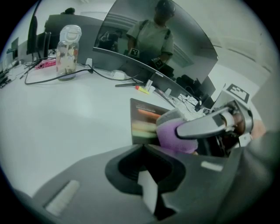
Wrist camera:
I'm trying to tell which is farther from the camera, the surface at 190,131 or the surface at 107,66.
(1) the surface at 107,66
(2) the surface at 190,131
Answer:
(1)
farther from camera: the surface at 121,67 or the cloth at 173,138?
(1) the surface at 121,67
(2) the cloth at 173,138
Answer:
(1)
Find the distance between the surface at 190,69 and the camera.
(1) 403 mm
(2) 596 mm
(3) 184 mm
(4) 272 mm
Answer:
(4)
